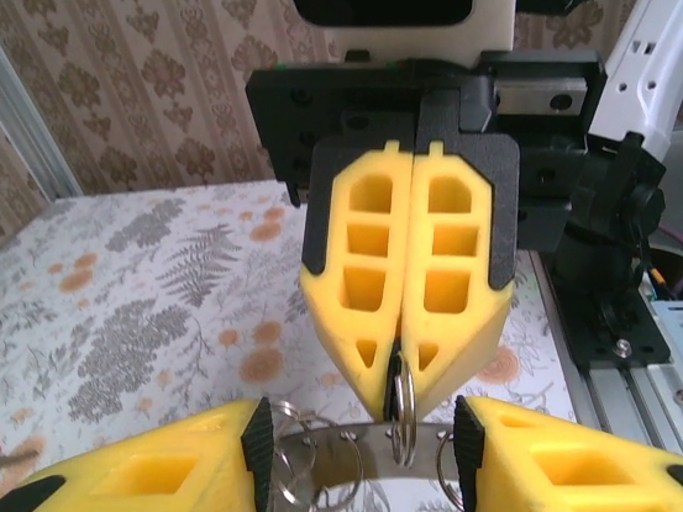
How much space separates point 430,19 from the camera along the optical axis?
4.57 inches

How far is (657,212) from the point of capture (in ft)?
1.15

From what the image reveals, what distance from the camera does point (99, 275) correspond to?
0.60 meters

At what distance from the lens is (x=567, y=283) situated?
1.390 feet

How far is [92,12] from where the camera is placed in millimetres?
655

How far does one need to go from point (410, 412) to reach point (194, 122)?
723 millimetres

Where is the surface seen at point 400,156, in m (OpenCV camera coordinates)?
(0.015, -0.026, 0.122)

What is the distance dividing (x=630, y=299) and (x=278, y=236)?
1.261ft

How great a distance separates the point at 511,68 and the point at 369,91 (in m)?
0.04

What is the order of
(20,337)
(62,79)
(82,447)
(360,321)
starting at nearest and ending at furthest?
(360,321) < (82,447) < (20,337) < (62,79)

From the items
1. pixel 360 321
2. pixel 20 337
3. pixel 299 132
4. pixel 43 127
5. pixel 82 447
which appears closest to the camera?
pixel 360 321

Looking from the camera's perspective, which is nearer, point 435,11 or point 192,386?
point 435,11

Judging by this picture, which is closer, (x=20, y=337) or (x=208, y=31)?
(x=20, y=337)

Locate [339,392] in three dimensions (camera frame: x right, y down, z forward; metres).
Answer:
(-0.002, 0.113, 0.401)

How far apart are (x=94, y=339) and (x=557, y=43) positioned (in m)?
0.65

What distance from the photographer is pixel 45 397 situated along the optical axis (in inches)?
17.77

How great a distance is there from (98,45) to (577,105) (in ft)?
2.41

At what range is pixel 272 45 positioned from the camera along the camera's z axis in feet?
2.13

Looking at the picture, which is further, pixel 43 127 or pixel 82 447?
pixel 43 127

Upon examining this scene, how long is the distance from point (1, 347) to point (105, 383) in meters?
0.16

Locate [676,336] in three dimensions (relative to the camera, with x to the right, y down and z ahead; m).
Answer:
(0.274, 0.066, 0.385)

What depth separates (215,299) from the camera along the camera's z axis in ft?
1.72

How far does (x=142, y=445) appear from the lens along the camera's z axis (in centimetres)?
7.3
